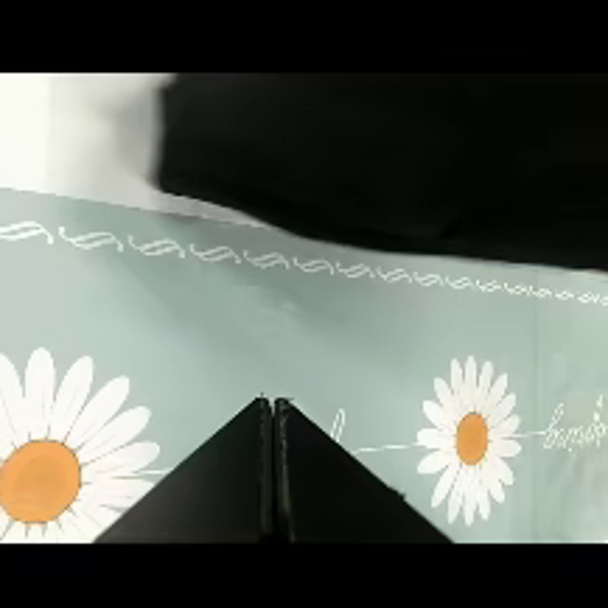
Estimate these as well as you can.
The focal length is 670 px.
Compared with the surface at column 508, row 441, is the surface at column 161, row 175 closer to the camera? Answer in JSON. Answer: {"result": true}
The surface at column 233, row 197 — depth (cm)? Answer in JSON. Answer: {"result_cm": 36.2}
Please report how much more distance separates the camera from the surface at column 575, row 519 than from the surface at column 26, row 371. Report lengths in cm. Answer in JSON. Answer: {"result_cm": 27.3}
please estimate depth for the surface at column 427, row 500
Report lengths in cm. Answer in JSON. Answer: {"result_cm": 45.7}
Can you measure the surface at column 26, row 371 to the surface at column 584, row 374 (cm)? Answer in JSON. Answer: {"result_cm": 46.5}
Find the real distance, not the image one, between the surface at column 575, row 519 and the surface at column 233, row 197. Report lengths in cm. Answer in JSON. Answer: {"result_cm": 41.4}
